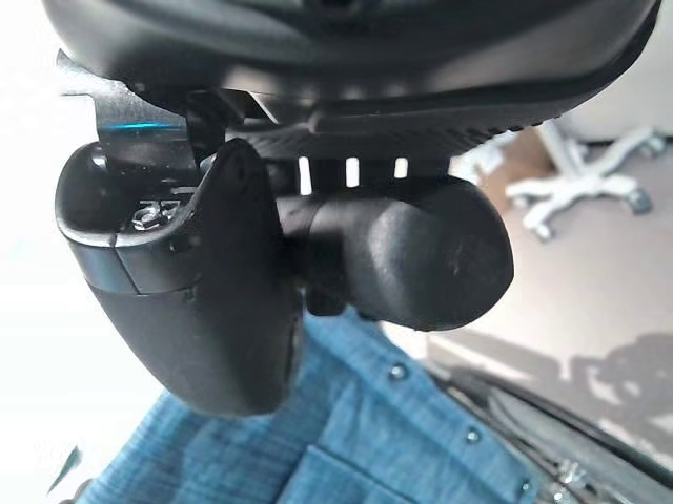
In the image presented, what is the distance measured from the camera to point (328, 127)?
63 mm

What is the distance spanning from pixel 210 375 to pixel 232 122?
57 mm

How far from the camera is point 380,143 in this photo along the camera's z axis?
75 millimetres

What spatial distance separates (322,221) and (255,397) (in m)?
0.050

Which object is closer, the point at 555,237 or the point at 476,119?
the point at 476,119

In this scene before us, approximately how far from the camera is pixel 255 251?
0.074m

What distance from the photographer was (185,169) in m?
0.061

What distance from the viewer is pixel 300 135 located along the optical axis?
0.078 m

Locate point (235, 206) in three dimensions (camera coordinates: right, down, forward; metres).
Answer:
(-0.021, -0.011, 0.066)

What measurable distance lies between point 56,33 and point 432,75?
2.27 inches

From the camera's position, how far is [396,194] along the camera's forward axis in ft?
0.261

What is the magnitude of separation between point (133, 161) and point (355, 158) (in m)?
0.050

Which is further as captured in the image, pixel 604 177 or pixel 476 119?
pixel 604 177

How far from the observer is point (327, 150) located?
82 millimetres

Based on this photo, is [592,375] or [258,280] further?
[592,375]

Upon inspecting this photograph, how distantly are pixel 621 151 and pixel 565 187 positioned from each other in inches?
6.84

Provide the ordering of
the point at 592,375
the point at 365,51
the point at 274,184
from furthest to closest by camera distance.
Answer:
the point at 592,375 → the point at 274,184 → the point at 365,51

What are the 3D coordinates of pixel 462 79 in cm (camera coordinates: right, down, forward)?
(2.0, -2.9, 5.2)

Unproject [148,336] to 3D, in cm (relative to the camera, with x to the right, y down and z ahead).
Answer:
(-4.0, 1.6, 6.8)

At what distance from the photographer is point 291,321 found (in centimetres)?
9.3

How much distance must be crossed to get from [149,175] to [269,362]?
0.168ft

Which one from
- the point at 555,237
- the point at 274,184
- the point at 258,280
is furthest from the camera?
the point at 555,237

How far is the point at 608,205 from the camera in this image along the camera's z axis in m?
0.974
